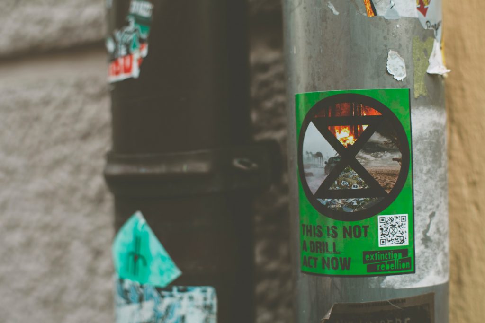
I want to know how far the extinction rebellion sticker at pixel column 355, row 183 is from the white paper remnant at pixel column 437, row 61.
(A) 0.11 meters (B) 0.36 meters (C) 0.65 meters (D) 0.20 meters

A

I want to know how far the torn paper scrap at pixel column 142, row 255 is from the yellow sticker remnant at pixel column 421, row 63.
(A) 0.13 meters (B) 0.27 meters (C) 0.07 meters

B

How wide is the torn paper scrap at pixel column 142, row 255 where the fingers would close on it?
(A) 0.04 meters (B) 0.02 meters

A

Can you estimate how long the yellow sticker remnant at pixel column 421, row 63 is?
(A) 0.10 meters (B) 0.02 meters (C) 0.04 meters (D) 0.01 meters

C

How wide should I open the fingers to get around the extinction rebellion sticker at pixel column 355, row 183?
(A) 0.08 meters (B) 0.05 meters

A

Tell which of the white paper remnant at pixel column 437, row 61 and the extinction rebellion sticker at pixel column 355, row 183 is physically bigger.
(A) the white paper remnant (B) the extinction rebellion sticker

B

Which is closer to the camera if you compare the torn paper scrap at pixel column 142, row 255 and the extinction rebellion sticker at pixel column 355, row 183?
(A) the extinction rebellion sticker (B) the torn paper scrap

A

